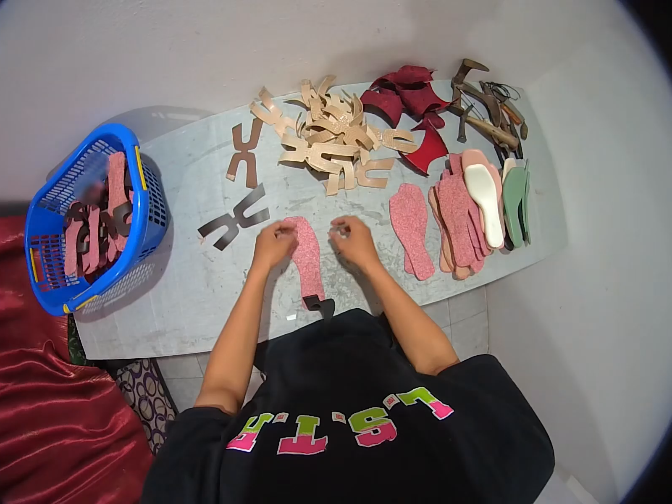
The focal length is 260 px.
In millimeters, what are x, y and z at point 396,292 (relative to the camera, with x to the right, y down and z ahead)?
(114, 76, 476)

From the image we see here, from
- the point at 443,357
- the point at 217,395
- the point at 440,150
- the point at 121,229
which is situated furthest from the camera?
the point at 440,150

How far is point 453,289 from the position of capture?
0.680m

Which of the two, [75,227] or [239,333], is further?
[75,227]

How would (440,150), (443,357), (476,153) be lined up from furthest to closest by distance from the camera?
(440,150) > (476,153) > (443,357)

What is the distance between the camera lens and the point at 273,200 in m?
0.653

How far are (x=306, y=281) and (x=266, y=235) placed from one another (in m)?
0.179

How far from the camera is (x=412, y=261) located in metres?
0.668

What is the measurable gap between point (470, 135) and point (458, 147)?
6.4 cm

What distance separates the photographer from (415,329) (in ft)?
1.404

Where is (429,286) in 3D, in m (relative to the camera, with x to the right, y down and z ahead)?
(0.260, 0.094, 0.680)

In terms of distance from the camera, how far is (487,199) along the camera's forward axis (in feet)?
1.973

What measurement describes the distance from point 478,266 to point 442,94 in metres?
0.551

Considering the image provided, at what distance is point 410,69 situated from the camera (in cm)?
55.0

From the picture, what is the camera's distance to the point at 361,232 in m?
0.552

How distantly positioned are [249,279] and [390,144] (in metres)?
0.505

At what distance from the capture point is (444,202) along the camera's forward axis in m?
0.636

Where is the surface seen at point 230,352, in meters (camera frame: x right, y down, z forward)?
(-0.176, 0.172, 0.391)

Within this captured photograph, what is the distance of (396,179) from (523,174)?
0.406m

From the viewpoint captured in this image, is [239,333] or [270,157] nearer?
[239,333]

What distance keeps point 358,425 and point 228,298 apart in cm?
52.7

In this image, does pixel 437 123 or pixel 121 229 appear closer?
pixel 121 229

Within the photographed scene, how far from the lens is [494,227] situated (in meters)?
0.608
